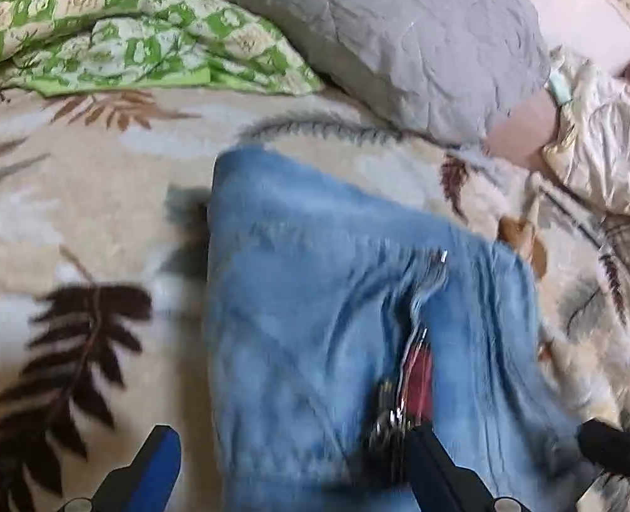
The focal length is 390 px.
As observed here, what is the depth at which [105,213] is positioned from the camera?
21.5cm

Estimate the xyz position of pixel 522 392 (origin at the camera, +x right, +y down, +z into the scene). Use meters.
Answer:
(0.105, 0.062, 0.162)

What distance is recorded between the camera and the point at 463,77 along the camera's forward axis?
0.415m

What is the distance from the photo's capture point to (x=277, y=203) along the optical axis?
0.577 feet

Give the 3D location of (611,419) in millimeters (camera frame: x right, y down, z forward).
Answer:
(272, 127, 246)

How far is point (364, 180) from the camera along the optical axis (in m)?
0.353

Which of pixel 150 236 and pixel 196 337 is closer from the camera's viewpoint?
pixel 196 337

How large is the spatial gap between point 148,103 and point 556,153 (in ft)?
2.184

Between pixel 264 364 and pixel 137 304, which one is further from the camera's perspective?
pixel 137 304

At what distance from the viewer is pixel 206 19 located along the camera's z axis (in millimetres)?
379

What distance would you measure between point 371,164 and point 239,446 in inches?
12.72

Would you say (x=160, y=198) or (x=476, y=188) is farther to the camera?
(x=476, y=188)

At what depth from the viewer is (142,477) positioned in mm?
72

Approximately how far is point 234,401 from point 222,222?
0.084 meters

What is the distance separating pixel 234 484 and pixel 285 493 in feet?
0.055

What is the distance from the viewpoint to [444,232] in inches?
8.21

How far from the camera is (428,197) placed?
0.383 m

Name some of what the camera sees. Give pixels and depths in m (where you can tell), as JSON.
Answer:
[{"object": "green checked quilt", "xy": [40, 2]}, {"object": "grey quilted pillow", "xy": [354, 7], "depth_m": 0.375}]
